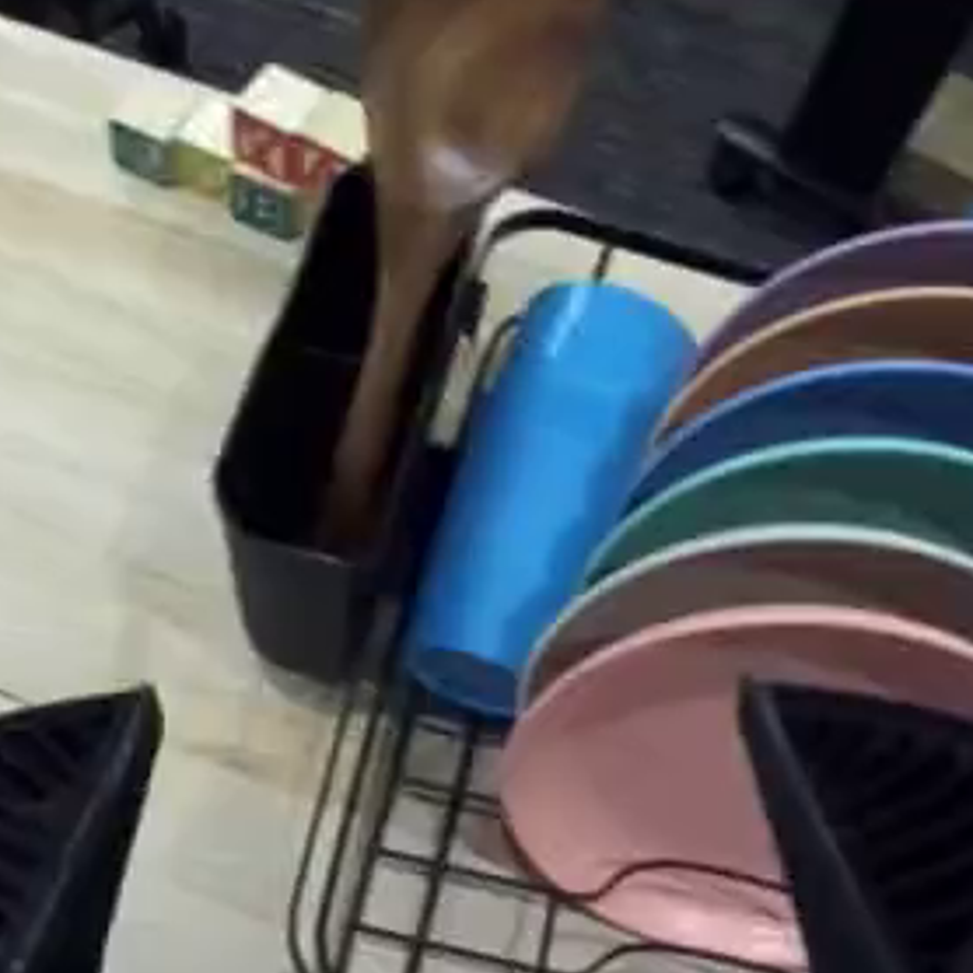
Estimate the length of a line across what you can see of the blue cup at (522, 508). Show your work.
True size ≈ 16.3 cm
Endpoints: (432, 691), (632, 290)
Apparent size = √((632 - 432)² + (691 - 290)²) = 448 px
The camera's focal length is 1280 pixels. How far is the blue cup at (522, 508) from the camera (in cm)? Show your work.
Distance = focal length × true size / apparent size = 1280 × 16.3 / 448 = 46.6 cm
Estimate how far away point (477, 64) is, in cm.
36.5
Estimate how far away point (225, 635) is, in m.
0.487
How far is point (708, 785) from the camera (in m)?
0.410
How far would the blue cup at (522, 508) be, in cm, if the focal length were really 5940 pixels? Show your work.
Distance = focal length × true size / apparent size = 5940 × 16.3 / 448 = 216.1 cm
